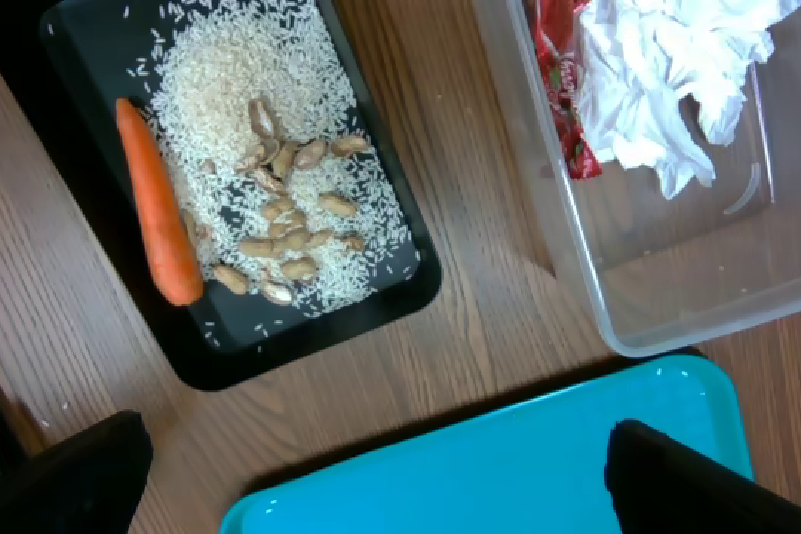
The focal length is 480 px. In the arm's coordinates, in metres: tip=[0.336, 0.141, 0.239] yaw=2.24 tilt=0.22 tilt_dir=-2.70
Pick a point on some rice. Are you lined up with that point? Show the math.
Rice: at (251, 51)
Going straight down, the gripper lands at: (361, 233)
Error right in the picture ≈ -0.068 m
Error up in the picture ≈ 0.114 m
Picture right, in the arm's axes = (cos(yaw), sin(yaw)) = (cos(2.24), sin(2.24)) = (-0.620, 0.784)
Picture up, in the arm's axes = (-sin(yaw), cos(yaw)) = (-0.784, -0.620)
Move = error right * picture right + error up * picture up = -0.068 * (-0.620, 0.784) + 0.114 * (-0.784, -0.620) = (-0.047, -0.124) m
New position = tip + move = (0.336, 0.141) + (-0.047, -0.124) = (0.289, 0.017) m
Length of the move = sqrt((-0.047)^2 + (-0.124)^2) = 0.133 m
Lined up (within 0.02 m)? 0.133 >= 0.02, so no
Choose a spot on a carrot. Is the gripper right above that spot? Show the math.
Carrot: at (172, 258)
Going straight down, the gripper lands at: (361, 233)
Error right in the picture ≈ -0.121 m
Error up in the picture ≈ -0.014 m
Picture right, in the arm's axes = (cos(yaw), sin(yaw)) = (cos(2.24), sin(2.24)) = (-0.620, 0.784)
Picture up, in the arm's axes = (-sin(yaw), cos(yaw)) = (-0.784, -0.620)
Move = error right * picture right + error up * picture up = -0.121 * (-0.620, 0.784) + (-0.014) * (-0.784, -0.620) = (0.086, -0.086) m
New position = tip + move = (0.336, 0.141) + (0.086, -0.086) = (0.422, 0.055) m
Length of the move = sqrt(0.086^2 + (-0.086)^2) = 0.122 m
Lined up (within 0.02 m)? 0.122 >= 0.02, so no
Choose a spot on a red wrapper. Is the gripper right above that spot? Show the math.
Red wrapper: at (554, 24)
Going straight down, the gripper lands at: (361, 233)
Error right in the picture ≈ 0.108 m
Error up in the picture ≈ 0.126 m
Picture right, in the arm's axes = (cos(yaw), sin(yaw)) = (cos(2.24), sin(2.24)) = (-0.620, 0.784)
Picture up, in the arm's axes = (-sin(yaw), cos(yaw)) = (-0.784, -0.620)
Move = error right * picture right + error up * picture up = 0.108 * (-0.620, 0.784) + 0.126 * (-0.784, -0.620) = (-0.166, 0.007) m
New position = tip + move = (0.336, 0.141) + (-0.166, 0.007) = (0.170, 0.148) m
Length of the move = sqrt((-0.166)^2 + 0.007^2) = 0.166 m
Lined up (within 0.02 m)? 0.166 >= 0.02, so no
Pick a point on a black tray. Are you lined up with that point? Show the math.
Black tray: at (67, 104)
Going straight down, the gripper lands at: (361, 233)
Error right in the picture ≈ -0.185 m
Error up in the picture ≈ 0.082 m
Picture right, in the arm's axes = (cos(yaw), sin(yaw)) = (cos(2.24), sin(2.24)) = (-0.620, 0.784)
Picture up, in the arm's axes = (-sin(yaw), cos(yaw)) = (-0.784, -0.620)
Move = error right * picture right + error up * picture up = -0.185 * (-0.620, 0.784) + 0.082 * (-0.784, -0.620) = (0.050, -0.196) m
New position = tip + move = (0.336, 0.141) + (0.050, -0.196) = (0.386, -0.055) m
Length of the move = sqrt(0.050^2 + (-0.196)^2) = 0.202 m
Lined up (within 0.02 m)? 0.202 >= 0.02, so no
